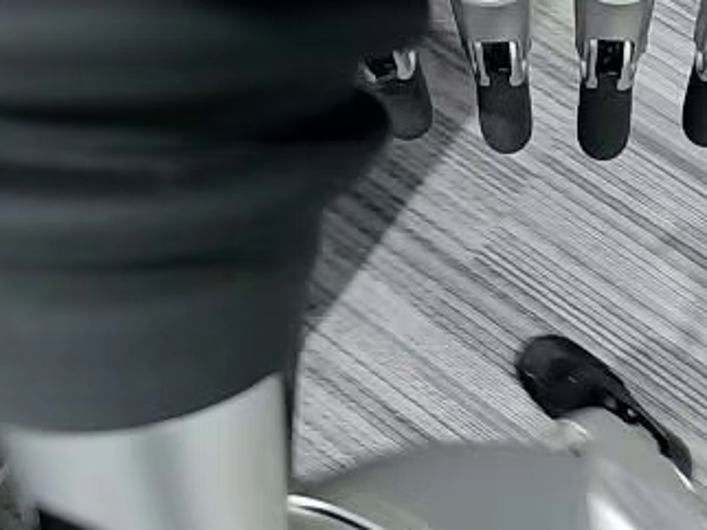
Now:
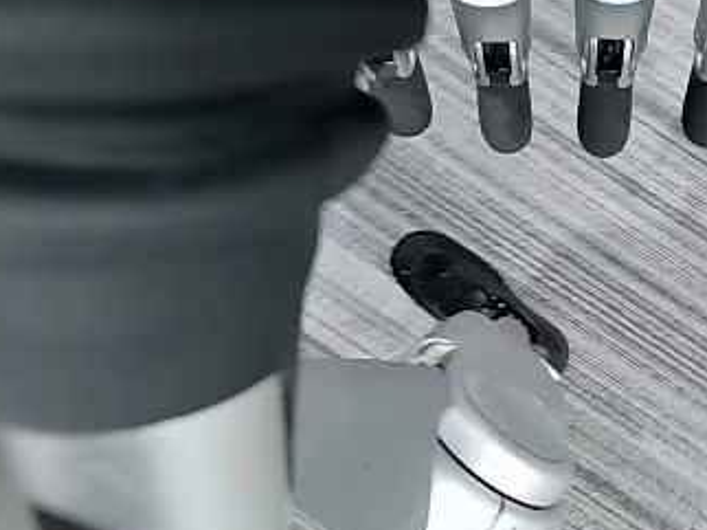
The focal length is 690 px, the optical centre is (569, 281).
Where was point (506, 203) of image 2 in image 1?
[625, 311]
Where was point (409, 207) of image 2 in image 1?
[529, 314]
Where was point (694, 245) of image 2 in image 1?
out of view
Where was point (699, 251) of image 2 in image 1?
out of view
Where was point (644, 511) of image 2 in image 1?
out of view
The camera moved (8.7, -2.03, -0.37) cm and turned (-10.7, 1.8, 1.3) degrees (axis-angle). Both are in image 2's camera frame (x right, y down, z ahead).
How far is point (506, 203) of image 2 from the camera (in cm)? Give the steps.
Match in image 1: (625, 311)
Lens distortion: small
Corrected for the turn = (625, 311) rotated by (10.7, -1.8, -1.3) degrees = (603, 180)
Shift in x = 603 - 506 = 97 px
Pixels from centre = 603 - 569 = 34 px
Depth = (focal length · move right - pixels from centre · move ahead) / shift = (690 · 8.7 - 34 · (-0.37)) / 97 = (6003 - (-12.58)) / 97 = 6015.58 / 97 = 62.0 cm
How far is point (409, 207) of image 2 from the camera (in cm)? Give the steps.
Match in image 1: (529, 314)
Lens distortion: small
Corrected for the turn = (529, 314) rotated by (10.7, -1.8, -1.3) degrees = (506, 186)
Shift in x = 506 - 409 = 97 px
Pixels from centre = 506 - 569 = -63 px
Depth = (focal length · move right - pixels from centre · move ahead) / shift = (690 · 8.7 - (-63) · (-0.37)) / 97 = (6003 - 23.31) / 97 = 5979.69 / 97 = 61.6 cm
